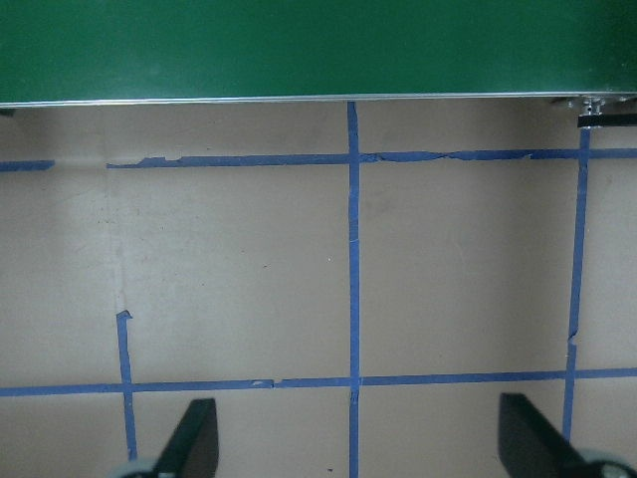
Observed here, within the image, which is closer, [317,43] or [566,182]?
[317,43]

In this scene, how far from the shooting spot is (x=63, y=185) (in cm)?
46.6

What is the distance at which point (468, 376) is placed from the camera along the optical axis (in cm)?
50.6

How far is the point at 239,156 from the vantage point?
46.7 centimetres

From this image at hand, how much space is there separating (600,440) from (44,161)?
0.674 m

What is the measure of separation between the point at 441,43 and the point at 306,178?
0.581 feet

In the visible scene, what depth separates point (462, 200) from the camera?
479 millimetres

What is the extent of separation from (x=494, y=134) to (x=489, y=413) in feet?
0.999

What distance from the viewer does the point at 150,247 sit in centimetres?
47.7

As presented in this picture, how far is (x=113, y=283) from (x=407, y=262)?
309mm

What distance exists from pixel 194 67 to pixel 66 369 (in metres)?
0.348

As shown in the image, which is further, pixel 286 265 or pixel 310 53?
pixel 286 265

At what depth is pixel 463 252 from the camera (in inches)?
19.17

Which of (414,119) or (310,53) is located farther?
(414,119)

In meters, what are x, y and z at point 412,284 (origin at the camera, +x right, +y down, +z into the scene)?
(0.096, 0.049, 0.490)

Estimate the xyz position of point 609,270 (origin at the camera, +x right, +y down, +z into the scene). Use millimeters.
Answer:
(309, 34, 494)

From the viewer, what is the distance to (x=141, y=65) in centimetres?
38.3

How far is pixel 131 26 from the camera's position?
38.0 centimetres

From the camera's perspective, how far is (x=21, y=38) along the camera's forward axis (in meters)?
0.378

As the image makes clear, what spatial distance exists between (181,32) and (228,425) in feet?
1.305

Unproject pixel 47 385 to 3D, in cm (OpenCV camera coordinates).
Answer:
(-29.7, 15.9, 49.5)
